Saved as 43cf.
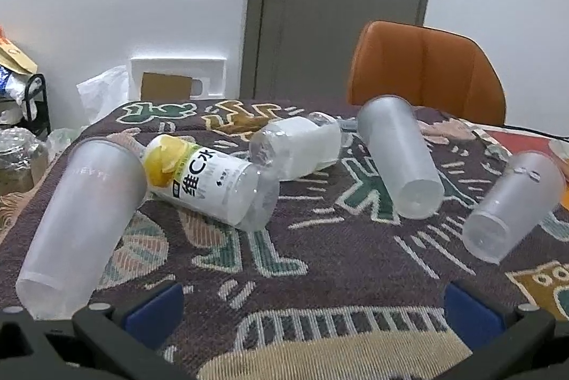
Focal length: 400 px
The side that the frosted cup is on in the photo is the left.
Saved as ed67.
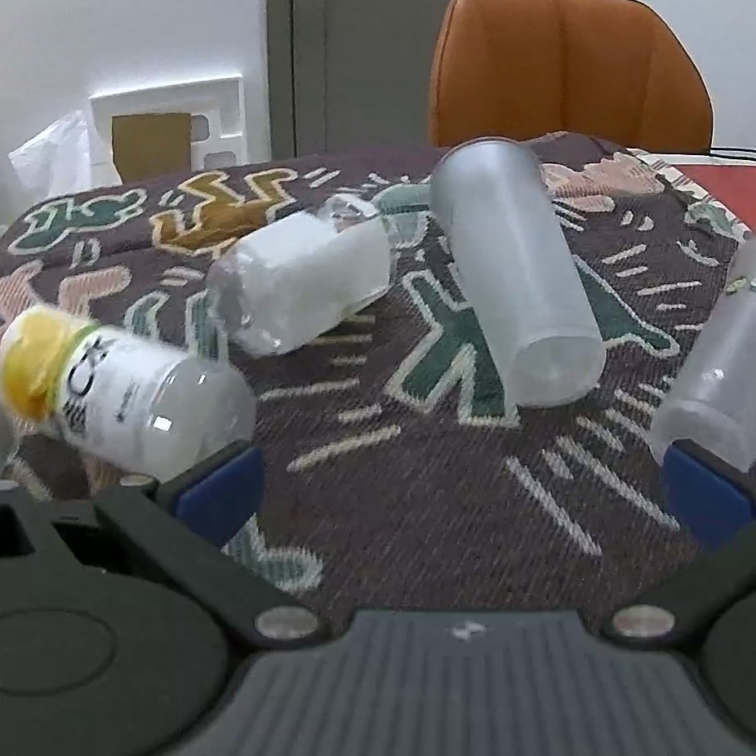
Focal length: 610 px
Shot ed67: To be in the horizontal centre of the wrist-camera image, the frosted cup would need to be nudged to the left.
